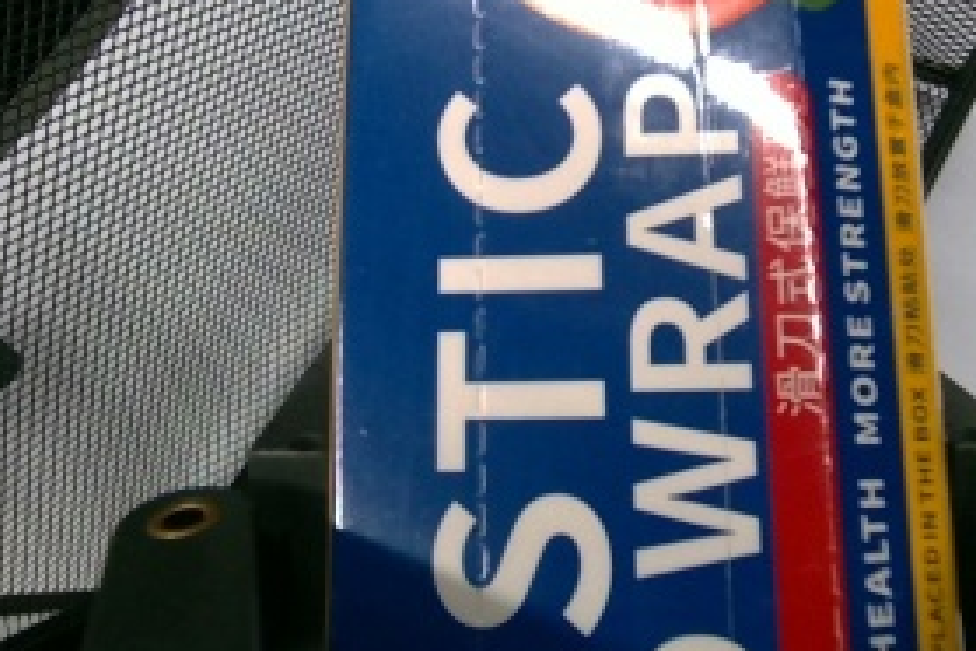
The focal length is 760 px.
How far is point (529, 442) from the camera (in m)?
0.071
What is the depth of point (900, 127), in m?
0.074
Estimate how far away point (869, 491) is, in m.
0.070
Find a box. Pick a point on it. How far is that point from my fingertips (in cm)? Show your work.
Where the fingertips would meet: at (601, 362), depth ≈ 11.2 cm
Box: at (641, 554), depth ≈ 6.9 cm
Ahead = object depth − fingertip depth = 6.9 − 11.2 = -4.3 cm
Right of the fingertips ≈ 0.0 cm
Down from the fingertips ≈ 1.5 cm
Total distance = √(ahead² + right² + down²) = √((-4.3)² + 0.0² + 1.5²) = 4.6 cm
